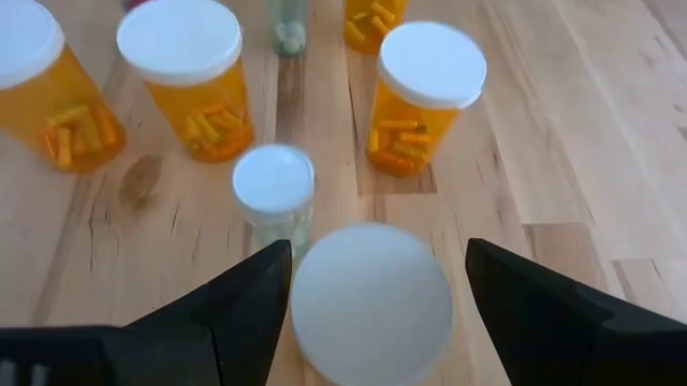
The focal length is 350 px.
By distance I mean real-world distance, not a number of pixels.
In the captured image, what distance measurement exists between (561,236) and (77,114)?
0.24 meters

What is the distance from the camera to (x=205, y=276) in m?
0.16

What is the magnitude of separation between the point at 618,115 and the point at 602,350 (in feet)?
0.80

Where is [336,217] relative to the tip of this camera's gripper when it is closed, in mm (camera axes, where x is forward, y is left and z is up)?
(70, 19, 7)

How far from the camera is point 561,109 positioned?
233 millimetres

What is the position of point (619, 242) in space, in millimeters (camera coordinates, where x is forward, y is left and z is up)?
(191, -147, -27)

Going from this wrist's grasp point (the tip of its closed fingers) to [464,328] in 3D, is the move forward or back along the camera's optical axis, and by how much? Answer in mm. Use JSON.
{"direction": "forward", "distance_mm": 51}

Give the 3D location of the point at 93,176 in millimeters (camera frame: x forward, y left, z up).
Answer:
(173, 130, 9)

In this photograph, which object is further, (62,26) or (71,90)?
(62,26)

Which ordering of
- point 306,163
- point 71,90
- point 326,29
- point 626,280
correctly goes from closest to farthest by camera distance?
point 306,163, point 71,90, point 626,280, point 326,29

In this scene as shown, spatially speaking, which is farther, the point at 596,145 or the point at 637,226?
the point at 596,145

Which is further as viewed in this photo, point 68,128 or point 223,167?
point 223,167

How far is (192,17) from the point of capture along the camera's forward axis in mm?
139

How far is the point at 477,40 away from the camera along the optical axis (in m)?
0.26

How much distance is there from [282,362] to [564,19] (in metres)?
0.32

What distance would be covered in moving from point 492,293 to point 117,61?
23.9 centimetres

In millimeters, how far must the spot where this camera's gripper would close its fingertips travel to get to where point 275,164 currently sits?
46

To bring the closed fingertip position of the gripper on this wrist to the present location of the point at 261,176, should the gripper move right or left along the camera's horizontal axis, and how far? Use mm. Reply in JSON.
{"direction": "left", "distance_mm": 40}

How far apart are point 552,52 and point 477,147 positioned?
12.0cm

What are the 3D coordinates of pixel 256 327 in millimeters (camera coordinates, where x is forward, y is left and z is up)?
(77, 21, -30)

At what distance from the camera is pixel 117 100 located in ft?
0.64

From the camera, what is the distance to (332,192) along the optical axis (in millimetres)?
185

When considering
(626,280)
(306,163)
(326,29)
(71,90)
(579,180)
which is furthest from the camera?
(326,29)

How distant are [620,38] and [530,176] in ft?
0.58

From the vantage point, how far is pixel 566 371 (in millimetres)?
65

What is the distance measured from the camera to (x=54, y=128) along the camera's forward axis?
0.14m

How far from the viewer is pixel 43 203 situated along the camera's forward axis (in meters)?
0.16
